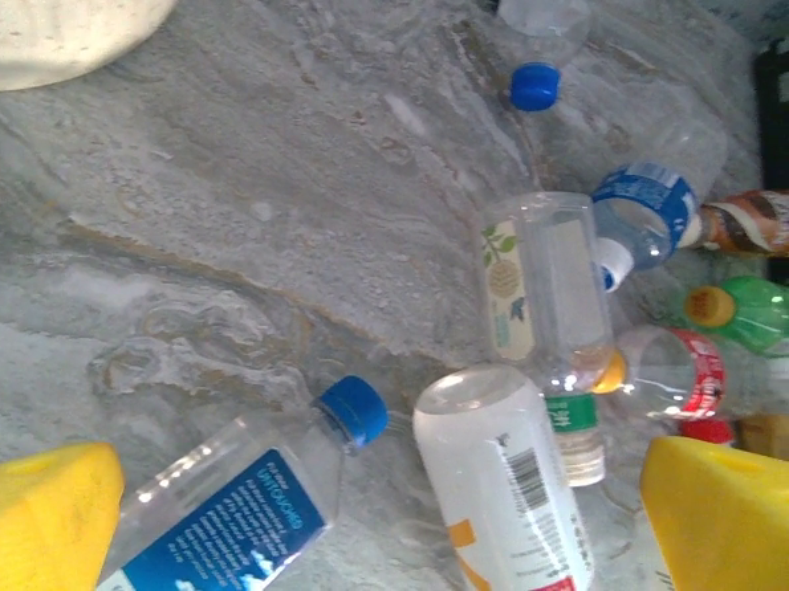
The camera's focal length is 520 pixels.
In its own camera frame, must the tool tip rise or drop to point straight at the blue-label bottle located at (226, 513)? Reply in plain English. Down, in the image.
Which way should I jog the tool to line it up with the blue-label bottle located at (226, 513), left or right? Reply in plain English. Left.
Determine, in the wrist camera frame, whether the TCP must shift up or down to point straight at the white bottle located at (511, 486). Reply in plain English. Looks like down.
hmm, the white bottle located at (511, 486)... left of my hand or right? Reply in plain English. The white bottle located at (511, 486)? right.
